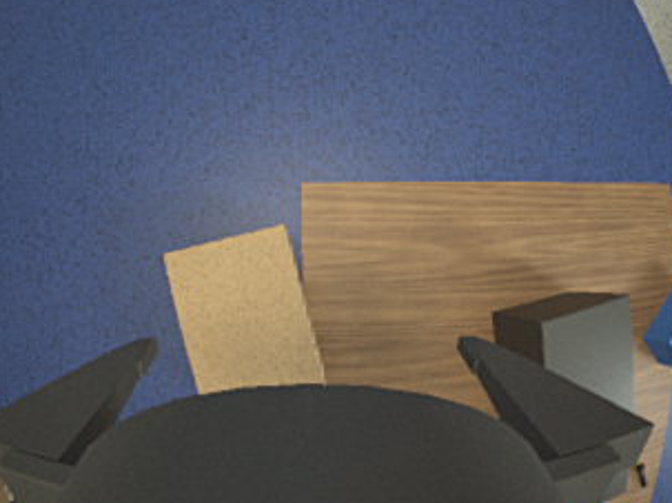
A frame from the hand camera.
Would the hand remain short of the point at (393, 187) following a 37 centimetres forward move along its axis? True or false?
False.
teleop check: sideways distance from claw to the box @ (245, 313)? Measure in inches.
Left 1.4 inches.
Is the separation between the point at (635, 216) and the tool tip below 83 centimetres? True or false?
True.
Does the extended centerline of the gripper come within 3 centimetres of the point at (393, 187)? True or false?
False.
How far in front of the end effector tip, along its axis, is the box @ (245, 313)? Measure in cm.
12.4 centimetres.
